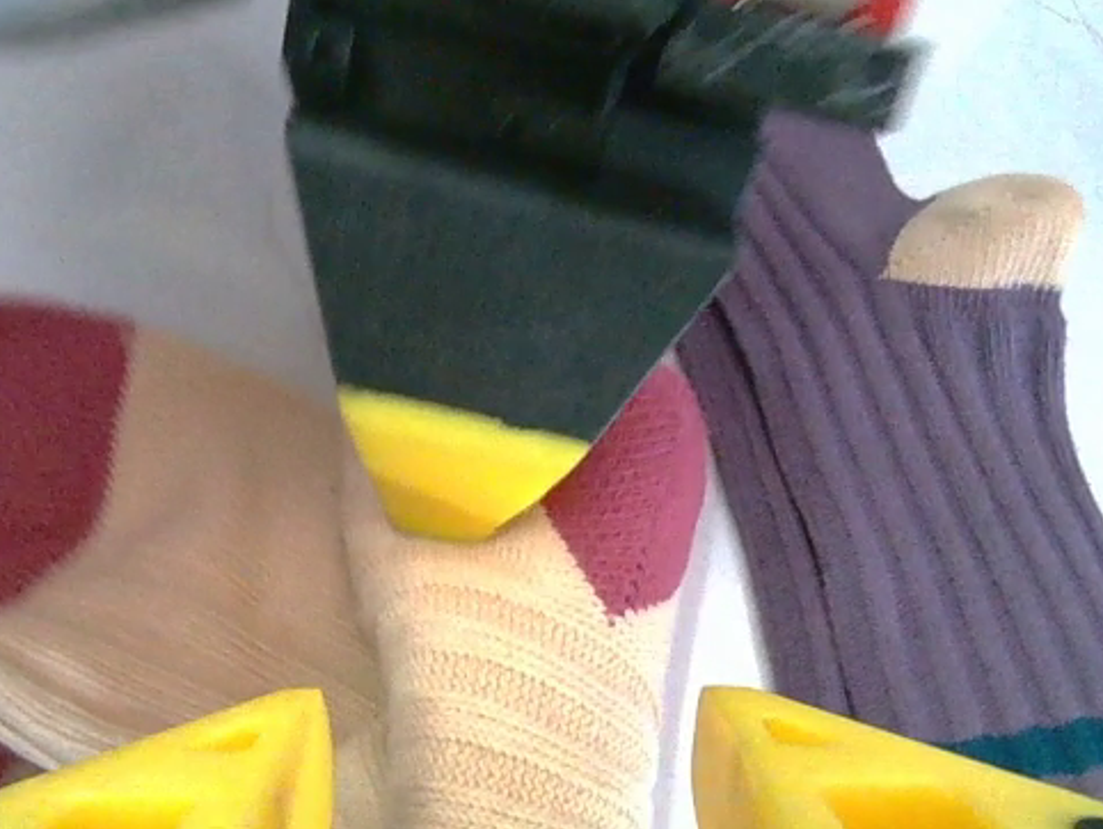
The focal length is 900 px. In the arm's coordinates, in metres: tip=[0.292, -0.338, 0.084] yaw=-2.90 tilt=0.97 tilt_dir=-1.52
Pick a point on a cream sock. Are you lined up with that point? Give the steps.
Cream sock: pixel (497, 701)
Where the gripper would land if it went straight down: (457, 766)
Offset right in the picture ≈ 0.006 m
Offset up in the picture ≈ 0.009 m
Picture right, in the arm's axes = (cos(yaw), sin(yaw)) = (cos(-2.90), sin(-2.90)) = (-0.971, -0.239)
Picture up, in the arm's axes = (-sin(yaw), cos(yaw)) = (0.239, -0.971)
Move = offset right × picture right + offset up × picture up = 0.006 × (-0.971, -0.239) + 0.009 × (0.239, -0.971) = (-0.004, -0.010) m
Goal = tip + move = (0.292, -0.338) + (-0.004, -0.010) = (0.288, -0.348) m
Distance to move = √((-0.004)² + (-0.010)²) = 0.011 m
Lined up (within 0.02 m)? 0.011 < 0.02, so yes
